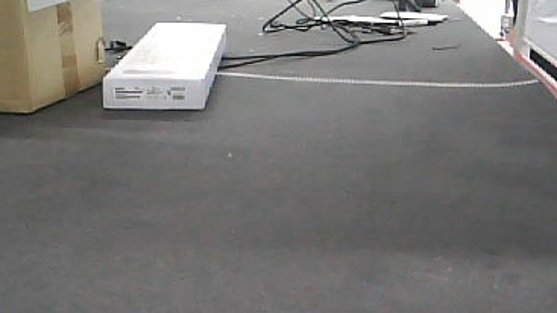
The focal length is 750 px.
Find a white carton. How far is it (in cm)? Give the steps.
Pixel: (167, 73)
Opposite edges: (116, 66), (217, 66)
Size in the image = 217 - 116 = 101 px
True size ~ 14.9 cm
Depth = focal length * true size / size in the image = 750 * 14.9 / 101 = 110.6 cm
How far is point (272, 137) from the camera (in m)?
0.942
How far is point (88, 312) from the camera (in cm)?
50.8
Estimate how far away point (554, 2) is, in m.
1.447
